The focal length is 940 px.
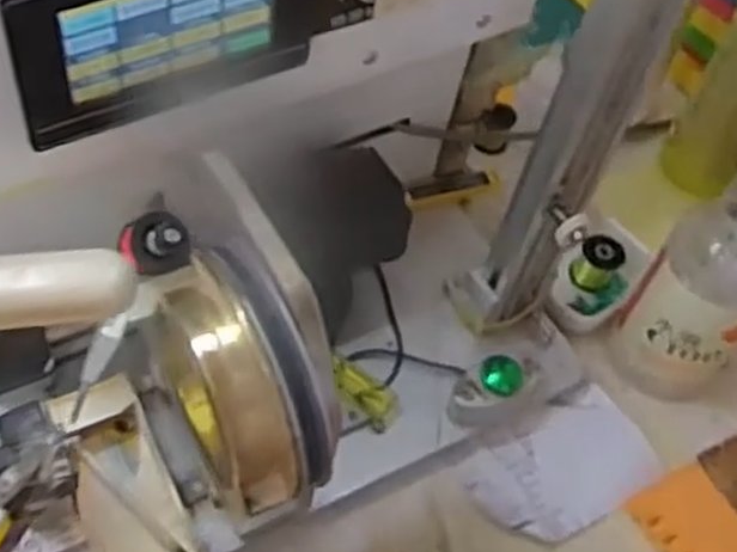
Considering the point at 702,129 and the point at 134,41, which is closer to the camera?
the point at 134,41

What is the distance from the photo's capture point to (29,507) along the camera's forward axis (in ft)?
1.36

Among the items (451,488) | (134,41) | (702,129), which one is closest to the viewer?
(134,41)

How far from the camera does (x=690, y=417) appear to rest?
2.014 feet

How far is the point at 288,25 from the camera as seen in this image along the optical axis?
410 millimetres

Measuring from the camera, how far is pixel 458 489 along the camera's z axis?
56.9 centimetres

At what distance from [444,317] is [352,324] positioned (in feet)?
0.19

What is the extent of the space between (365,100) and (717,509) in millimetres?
295

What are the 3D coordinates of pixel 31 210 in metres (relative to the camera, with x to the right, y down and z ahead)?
(-0.165, -0.031, 0.441)

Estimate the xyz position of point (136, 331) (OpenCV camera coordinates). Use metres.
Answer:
(-0.135, 0.033, 0.538)

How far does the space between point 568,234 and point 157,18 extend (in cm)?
24.1

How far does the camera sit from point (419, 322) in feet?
1.99

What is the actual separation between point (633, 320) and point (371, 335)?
15.5 cm

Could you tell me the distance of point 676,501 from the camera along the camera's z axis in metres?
0.56

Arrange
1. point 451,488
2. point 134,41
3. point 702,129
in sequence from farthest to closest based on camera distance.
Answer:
point 702,129 > point 451,488 > point 134,41

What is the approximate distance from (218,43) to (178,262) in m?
0.10

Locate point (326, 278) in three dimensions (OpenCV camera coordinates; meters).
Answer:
(-0.027, 0.001, 0.587)

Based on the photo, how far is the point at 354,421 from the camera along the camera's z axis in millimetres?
554

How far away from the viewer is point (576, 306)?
635 millimetres

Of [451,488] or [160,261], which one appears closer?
[160,261]

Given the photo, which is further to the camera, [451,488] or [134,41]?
[451,488]

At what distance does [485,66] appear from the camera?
0.59 metres

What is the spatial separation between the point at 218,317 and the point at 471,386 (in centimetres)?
20.9
